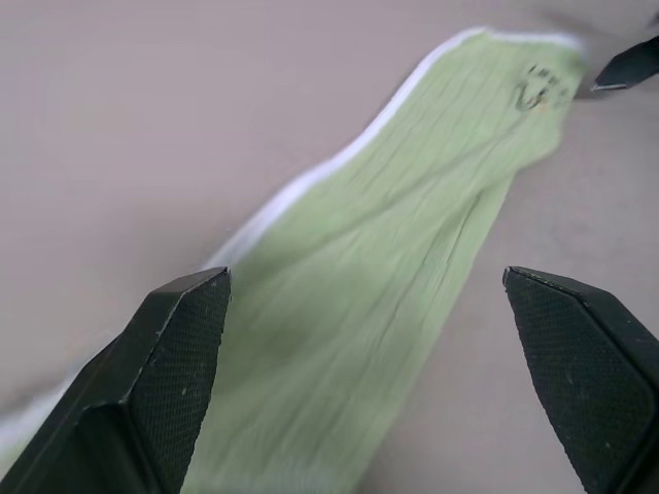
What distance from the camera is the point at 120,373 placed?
0.195 feet

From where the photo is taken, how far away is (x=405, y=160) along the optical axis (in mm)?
257

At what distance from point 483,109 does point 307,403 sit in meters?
0.244

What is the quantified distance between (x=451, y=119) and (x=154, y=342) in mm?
271

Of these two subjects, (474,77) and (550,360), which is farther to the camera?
(474,77)

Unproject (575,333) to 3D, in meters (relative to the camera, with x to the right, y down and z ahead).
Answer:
(0.045, 0.016, 0.074)

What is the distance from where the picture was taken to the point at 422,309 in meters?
0.200

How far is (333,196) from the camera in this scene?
0.764 feet

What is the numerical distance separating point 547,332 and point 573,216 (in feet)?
0.655

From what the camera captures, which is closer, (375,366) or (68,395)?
(68,395)

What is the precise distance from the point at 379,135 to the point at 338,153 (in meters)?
0.033

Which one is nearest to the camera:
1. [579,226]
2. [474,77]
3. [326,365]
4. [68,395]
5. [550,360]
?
[68,395]

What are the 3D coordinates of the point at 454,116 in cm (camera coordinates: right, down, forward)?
(8.9, -9.4, 28.8)

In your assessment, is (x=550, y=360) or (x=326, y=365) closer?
(x=550, y=360)

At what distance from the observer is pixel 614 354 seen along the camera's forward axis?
0.064m

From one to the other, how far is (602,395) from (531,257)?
17.6cm

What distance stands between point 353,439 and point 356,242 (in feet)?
0.319

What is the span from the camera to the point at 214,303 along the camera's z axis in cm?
9.4

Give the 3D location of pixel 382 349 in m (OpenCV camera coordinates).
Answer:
(0.024, 0.046, 0.184)

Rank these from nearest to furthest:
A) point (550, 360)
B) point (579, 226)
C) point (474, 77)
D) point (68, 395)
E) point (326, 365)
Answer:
point (68, 395), point (550, 360), point (326, 365), point (579, 226), point (474, 77)

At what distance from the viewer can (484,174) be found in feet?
0.851

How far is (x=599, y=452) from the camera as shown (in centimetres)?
6.7

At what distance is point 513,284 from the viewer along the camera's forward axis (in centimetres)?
10.3
